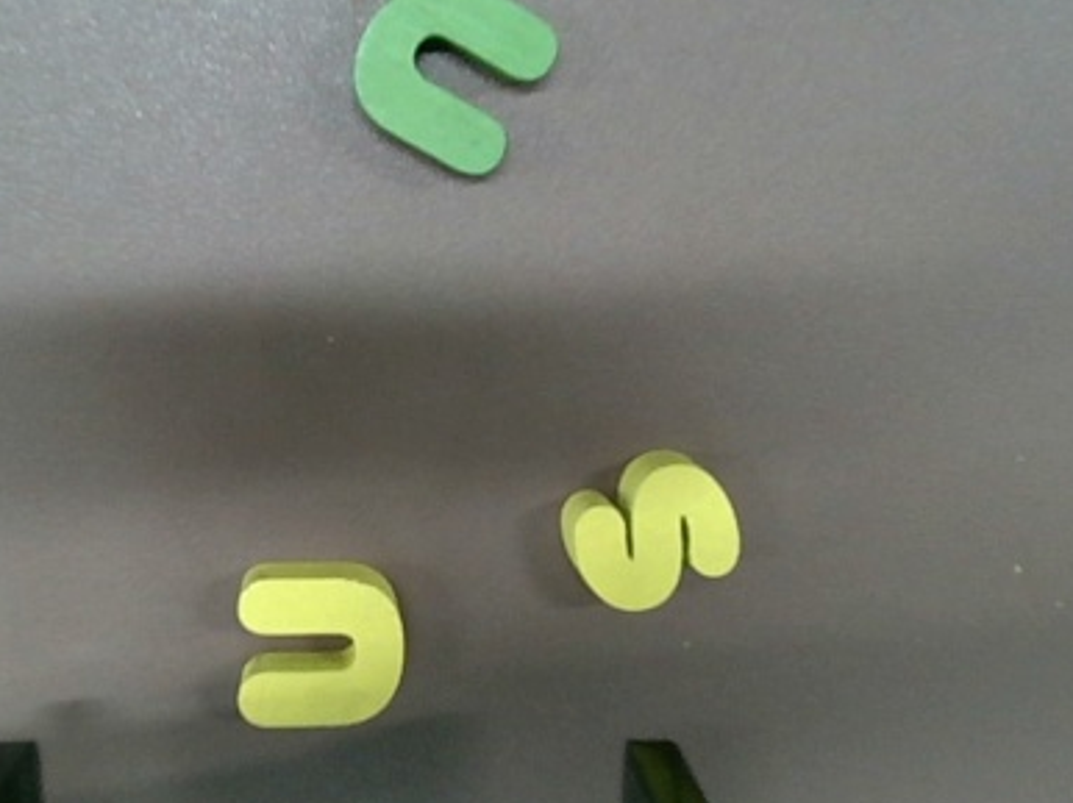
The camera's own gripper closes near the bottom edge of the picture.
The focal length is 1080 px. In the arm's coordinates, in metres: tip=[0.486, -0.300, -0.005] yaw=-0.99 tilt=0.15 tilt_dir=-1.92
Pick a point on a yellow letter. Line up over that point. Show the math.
Yellow letter: at (321, 687)
Where the gripper would land: (332, 755)
Offset right in the image ~ -0.001 m
Offset up in the image ~ 0.015 m
Image right, in the arm's axes = (cos(yaw), sin(yaw)) = (cos(-0.99), sin(-0.99)) = (0.549, -0.836)
Image up, in the arm's axes = (-sin(yaw), cos(yaw)) = (0.836, 0.549)
Move = offset right * image right + offset up * image up = -0.001 * (0.549, -0.836) + 0.015 * (0.836, 0.549) = (0.012, 0.009) m
Goal = tip + move = (0.486, -0.300) + (0.012, 0.009) = (0.498, -0.291) m
Length of the move = sqrt(0.012**2 + 0.009**2) = 0.015 m
Lined up before the move (within 0.02 m)? 0.015 < 0.02, so yes
